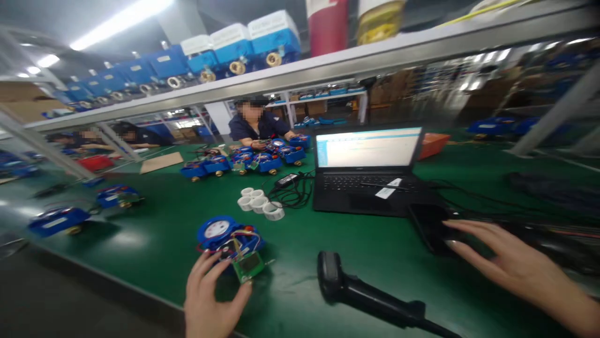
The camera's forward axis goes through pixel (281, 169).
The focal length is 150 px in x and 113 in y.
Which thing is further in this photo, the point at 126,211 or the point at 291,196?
the point at 126,211

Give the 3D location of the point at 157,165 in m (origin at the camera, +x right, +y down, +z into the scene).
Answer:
(-0.956, -0.041, 1.127)

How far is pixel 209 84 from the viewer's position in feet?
1.27

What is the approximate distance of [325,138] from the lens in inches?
21.26

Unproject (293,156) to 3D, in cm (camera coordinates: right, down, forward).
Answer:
(5.5, -7.7, 69.2)

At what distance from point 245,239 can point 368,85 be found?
1.912 ft

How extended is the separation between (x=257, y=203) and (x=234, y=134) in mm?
828

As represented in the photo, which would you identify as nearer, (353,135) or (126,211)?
(353,135)

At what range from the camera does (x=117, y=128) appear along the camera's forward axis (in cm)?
152.5

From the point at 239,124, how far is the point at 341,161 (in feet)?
2.70

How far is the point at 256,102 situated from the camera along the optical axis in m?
0.93

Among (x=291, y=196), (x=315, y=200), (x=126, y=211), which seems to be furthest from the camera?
(x=126, y=211)

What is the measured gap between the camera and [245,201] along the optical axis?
1.591ft

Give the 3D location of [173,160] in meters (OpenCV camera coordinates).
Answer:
(-0.869, -0.091, 1.176)

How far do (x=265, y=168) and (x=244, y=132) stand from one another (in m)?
0.58

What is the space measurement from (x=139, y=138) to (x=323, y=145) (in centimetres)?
217.7

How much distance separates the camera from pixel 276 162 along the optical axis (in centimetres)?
67.5

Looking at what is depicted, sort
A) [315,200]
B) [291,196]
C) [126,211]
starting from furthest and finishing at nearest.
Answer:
[126,211]
[291,196]
[315,200]

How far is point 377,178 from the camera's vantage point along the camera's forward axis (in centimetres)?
53.7

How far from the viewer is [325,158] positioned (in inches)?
22.57

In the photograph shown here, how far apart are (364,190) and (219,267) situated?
1.534 feet

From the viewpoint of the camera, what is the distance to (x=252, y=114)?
1029mm
